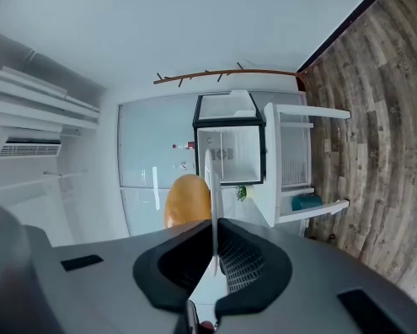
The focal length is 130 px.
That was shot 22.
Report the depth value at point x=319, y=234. About 40.3 inches
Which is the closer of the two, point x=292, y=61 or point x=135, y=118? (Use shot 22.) Point x=292, y=61
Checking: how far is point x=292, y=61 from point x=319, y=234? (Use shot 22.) About 74.8 inches
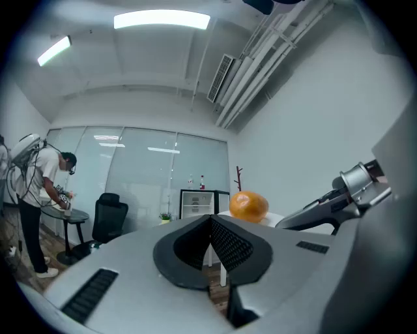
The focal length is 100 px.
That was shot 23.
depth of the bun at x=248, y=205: About 6.7 inches
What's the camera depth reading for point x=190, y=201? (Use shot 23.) About 48.9 inches
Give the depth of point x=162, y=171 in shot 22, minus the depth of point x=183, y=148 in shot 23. -14.2 inches
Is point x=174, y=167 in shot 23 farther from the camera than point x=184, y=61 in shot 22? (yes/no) Yes
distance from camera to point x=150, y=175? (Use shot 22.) About 56.2 inches
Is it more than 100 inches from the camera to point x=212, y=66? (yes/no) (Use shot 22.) No
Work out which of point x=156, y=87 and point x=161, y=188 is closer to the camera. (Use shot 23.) Point x=161, y=188
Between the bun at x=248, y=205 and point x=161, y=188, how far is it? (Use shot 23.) About 60.7 inches
